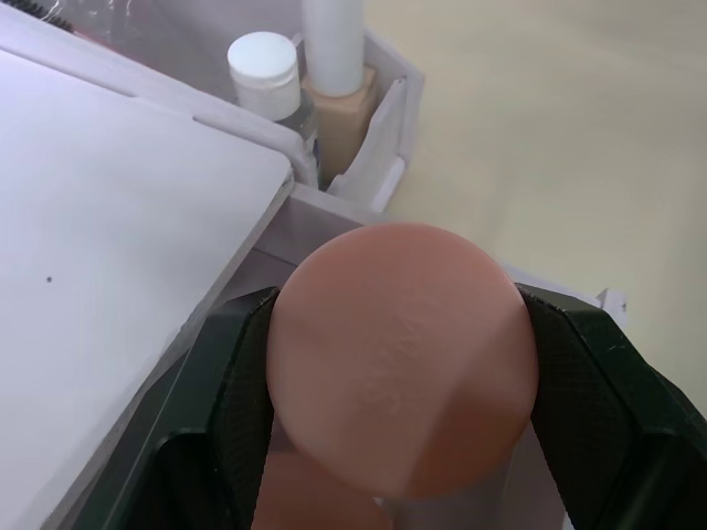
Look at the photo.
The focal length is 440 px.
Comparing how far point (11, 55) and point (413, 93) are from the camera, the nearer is point (11, 55).
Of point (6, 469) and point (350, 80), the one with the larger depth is point (350, 80).
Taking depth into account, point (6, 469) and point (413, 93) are 8.6 inches apart.
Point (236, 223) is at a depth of 4.5 inches.
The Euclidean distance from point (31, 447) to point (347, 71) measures 6.8 inches.
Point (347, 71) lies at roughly 7.5 inches from the camera.
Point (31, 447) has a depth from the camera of 3.4 inches.
